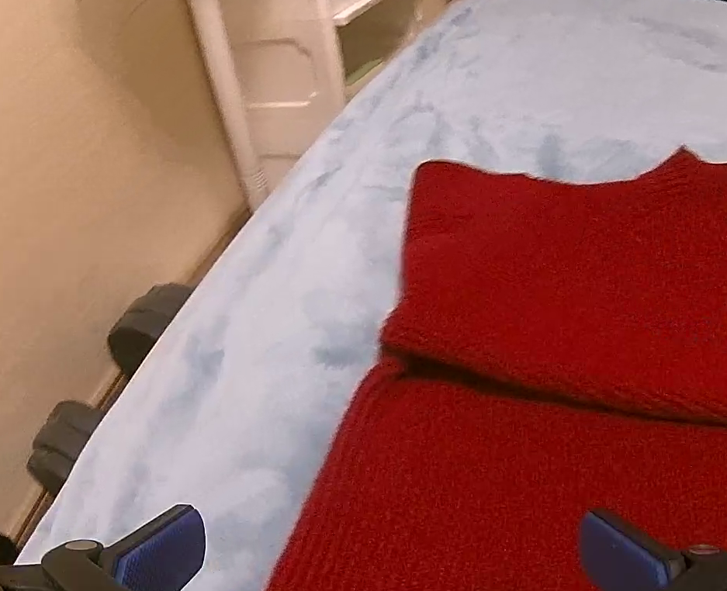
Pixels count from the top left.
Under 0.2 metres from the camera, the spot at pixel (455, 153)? No.
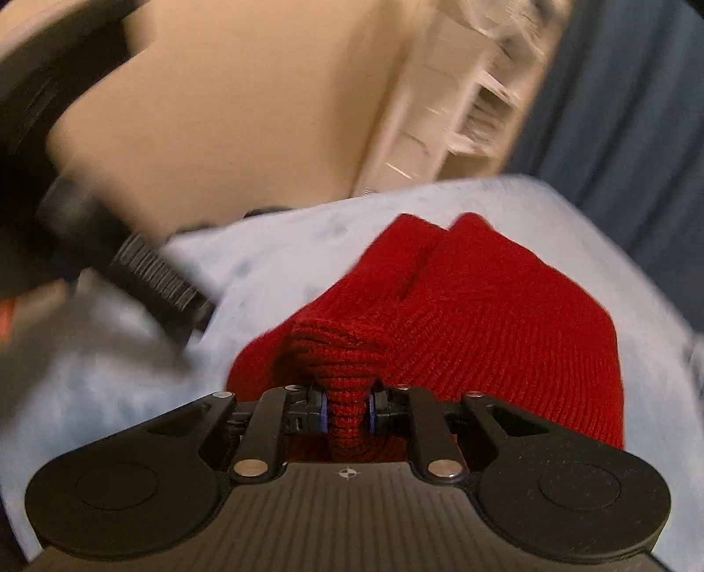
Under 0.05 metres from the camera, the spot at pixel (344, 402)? No.
